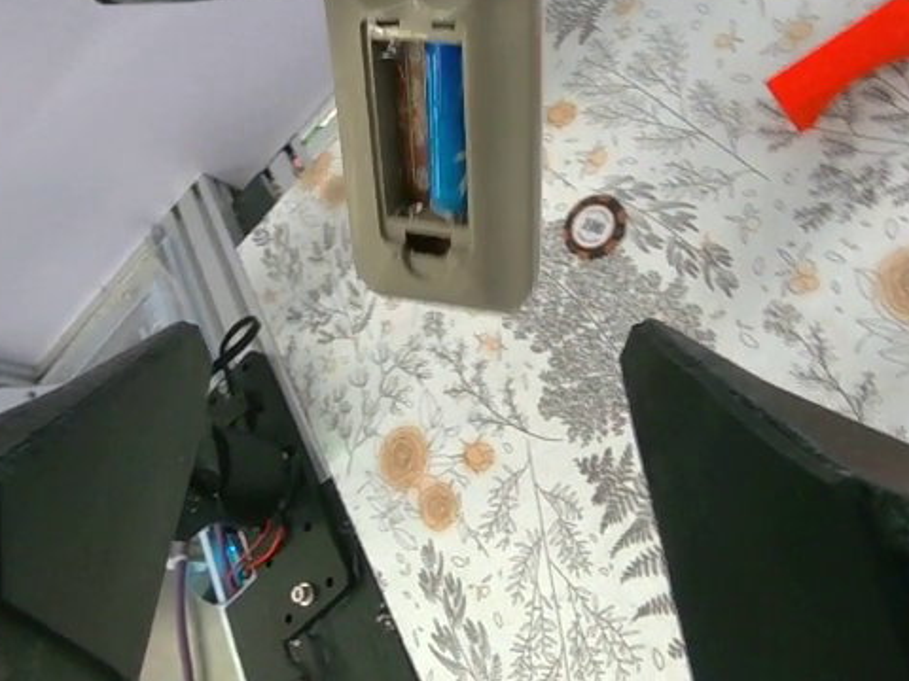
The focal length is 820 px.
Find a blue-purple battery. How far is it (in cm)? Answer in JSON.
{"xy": [447, 104], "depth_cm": 18.2}
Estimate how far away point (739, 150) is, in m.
0.446
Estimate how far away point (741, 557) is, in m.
0.093
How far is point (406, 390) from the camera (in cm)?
53.2
